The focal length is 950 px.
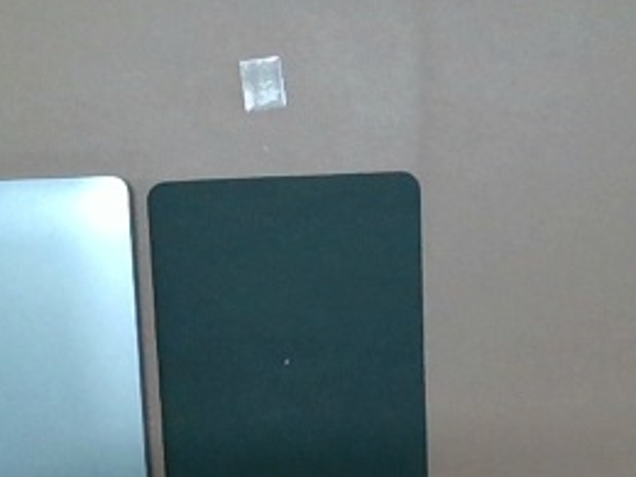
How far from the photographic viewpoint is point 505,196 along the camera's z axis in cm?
57.0

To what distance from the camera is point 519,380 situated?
1.870ft

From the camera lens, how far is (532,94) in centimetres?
56.9

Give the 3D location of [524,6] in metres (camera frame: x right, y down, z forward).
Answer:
(0.119, -0.132, 0.569)

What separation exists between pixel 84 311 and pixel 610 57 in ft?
1.126

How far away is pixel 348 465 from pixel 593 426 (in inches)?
5.98

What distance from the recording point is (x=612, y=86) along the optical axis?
1.864 ft

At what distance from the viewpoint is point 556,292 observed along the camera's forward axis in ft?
1.868

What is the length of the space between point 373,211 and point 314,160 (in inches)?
1.81

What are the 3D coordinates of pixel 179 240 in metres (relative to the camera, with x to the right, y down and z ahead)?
(-0.082, 0.003, 0.573)

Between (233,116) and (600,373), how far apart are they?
0.880 ft

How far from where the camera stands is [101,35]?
574 millimetres

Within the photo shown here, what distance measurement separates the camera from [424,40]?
570 millimetres

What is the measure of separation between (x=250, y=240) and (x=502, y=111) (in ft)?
0.545

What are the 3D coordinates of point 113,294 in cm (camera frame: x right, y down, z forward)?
(-12.2, 3.4, 56.9)

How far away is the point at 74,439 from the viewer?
1.873 ft

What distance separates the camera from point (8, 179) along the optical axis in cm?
57.5

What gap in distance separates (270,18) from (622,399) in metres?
0.309
